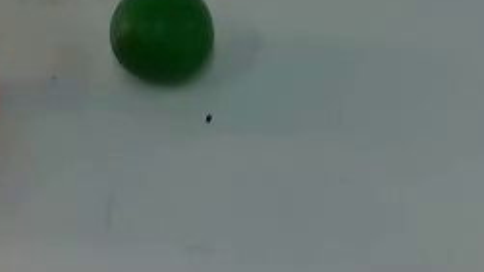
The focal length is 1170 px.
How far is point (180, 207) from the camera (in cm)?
47.2
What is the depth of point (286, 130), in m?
0.495
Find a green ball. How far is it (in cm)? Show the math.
Location: (161, 20)
Edge pixels: (110, 32), (213, 32)
Apparent size = 213 - 110 = 103 px
Physical size ≈ 4.3 cm
Depth = focal length * physical size / apparent size = 1170 * 4.3 / 103 = 48.8 cm
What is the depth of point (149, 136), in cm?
49.6
